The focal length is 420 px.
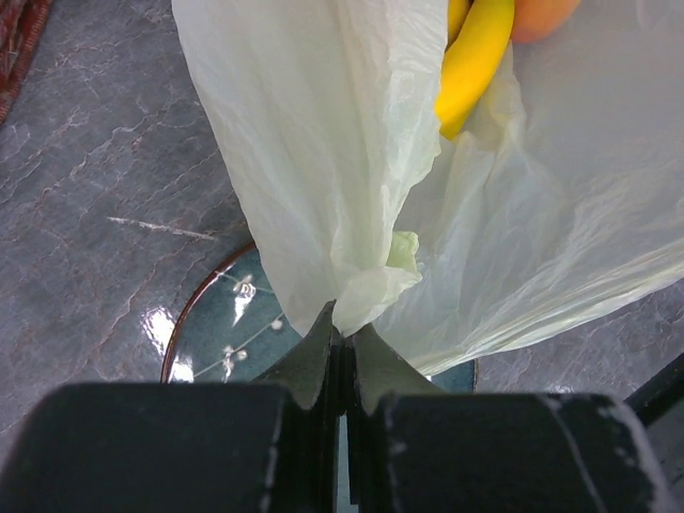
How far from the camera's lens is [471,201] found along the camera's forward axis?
247 millimetres

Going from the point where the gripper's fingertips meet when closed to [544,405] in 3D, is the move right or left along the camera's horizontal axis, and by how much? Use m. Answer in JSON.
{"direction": "right", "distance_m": 0.017}

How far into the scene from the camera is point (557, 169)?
26.0 centimetres

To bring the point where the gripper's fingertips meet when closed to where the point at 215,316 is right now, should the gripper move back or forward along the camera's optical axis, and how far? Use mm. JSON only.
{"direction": "forward", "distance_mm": 111}

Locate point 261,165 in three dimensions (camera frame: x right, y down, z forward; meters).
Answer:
(-0.034, -0.037, 0.165)

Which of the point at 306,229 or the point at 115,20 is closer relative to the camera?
the point at 306,229

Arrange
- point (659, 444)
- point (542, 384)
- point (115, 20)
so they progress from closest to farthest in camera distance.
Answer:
point (115, 20) < point (542, 384) < point (659, 444)

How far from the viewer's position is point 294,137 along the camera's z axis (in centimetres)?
16.1

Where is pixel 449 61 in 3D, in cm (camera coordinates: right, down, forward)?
(6.4, -12.4, 26.2)

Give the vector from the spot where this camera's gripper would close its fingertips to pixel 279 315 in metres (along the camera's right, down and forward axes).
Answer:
(-0.044, 0.020, 0.132)

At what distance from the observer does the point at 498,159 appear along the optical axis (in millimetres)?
258

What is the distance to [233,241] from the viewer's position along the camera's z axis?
0.28m

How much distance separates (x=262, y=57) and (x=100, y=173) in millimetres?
156

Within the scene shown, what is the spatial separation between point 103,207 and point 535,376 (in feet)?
1.15

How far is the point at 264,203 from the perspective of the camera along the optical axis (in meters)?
0.17

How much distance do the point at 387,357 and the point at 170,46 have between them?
0.881 ft

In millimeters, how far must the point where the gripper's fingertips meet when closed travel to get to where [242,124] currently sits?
86

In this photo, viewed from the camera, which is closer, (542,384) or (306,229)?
(306,229)

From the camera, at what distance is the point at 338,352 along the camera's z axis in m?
0.10

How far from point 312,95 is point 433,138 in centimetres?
4.8

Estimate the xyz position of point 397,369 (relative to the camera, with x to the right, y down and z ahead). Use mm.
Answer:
(10, 24, 89)

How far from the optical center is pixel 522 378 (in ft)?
1.14

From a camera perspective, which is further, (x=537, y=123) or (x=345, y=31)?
(x=537, y=123)

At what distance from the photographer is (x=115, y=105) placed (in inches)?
10.31

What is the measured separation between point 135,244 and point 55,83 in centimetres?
10.7

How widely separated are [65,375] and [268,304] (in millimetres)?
130

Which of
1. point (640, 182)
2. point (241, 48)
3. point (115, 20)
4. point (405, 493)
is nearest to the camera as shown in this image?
point (405, 493)
